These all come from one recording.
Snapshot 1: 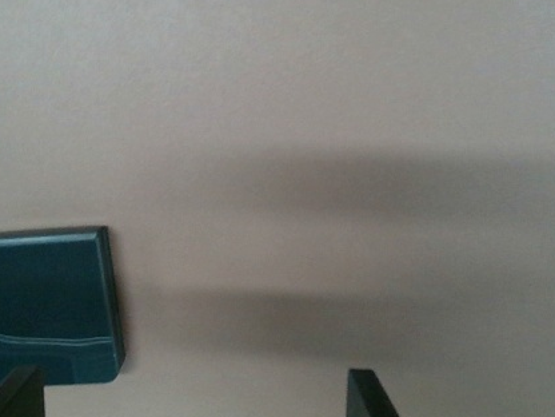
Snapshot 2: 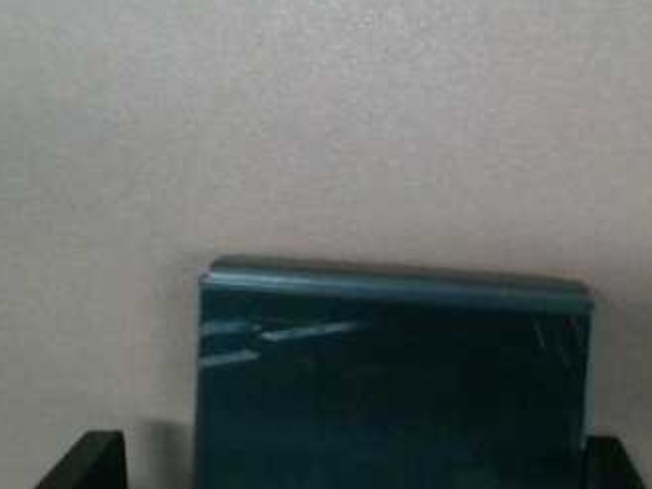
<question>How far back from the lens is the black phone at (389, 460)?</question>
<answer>Approximately 14.6 cm.</answer>
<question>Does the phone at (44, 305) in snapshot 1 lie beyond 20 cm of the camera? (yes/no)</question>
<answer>Yes.</answer>
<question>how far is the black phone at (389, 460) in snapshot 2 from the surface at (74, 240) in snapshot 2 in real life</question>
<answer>Approximately 8.0 cm.</answer>
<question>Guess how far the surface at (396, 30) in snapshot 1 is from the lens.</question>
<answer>Approximately 24.5 cm.</answer>
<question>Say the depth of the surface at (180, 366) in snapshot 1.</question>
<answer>Approximately 28.4 cm.</answer>
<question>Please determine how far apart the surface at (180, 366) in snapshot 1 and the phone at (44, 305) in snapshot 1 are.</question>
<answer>Approximately 8.1 cm.</answer>
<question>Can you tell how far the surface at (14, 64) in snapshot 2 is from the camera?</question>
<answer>Approximately 16.7 cm.</answer>
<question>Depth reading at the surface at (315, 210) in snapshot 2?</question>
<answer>Approximately 15.8 cm.</answer>
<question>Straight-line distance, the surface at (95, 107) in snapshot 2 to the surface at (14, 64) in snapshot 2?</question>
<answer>Approximately 2.0 cm.</answer>
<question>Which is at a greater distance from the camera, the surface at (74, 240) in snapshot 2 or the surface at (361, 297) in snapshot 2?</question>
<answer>The surface at (74, 240) in snapshot 2.</answer>
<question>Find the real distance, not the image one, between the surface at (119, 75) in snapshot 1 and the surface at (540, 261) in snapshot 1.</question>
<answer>Approximately 23.2 cm.</answer>
